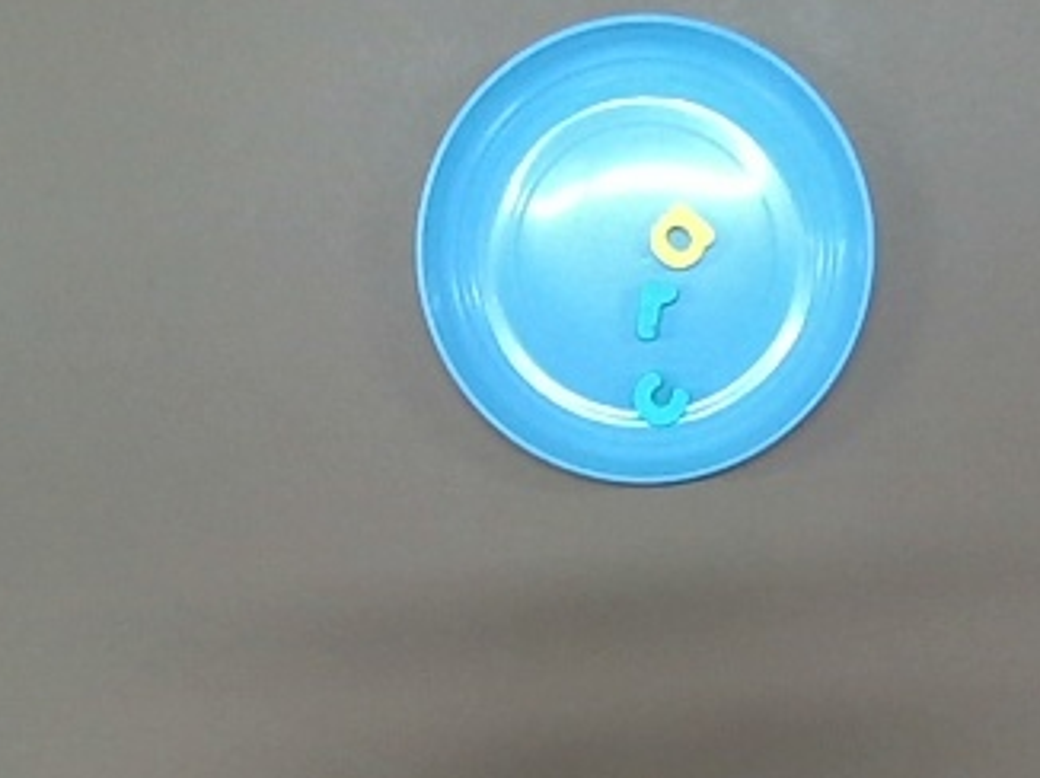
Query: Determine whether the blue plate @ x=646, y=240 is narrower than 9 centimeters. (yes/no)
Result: no
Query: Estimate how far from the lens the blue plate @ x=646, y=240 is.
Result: around 552 millimeters
